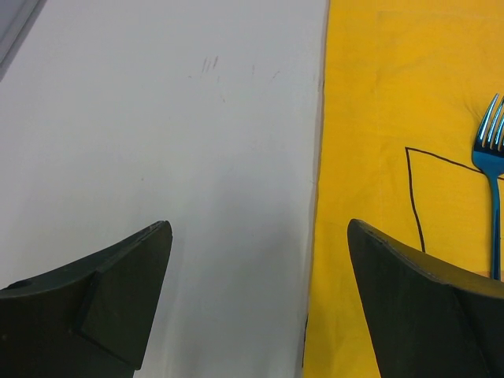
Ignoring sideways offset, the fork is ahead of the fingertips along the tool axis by 8.4 cm.
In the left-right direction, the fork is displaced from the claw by 16.5 cm to the right.
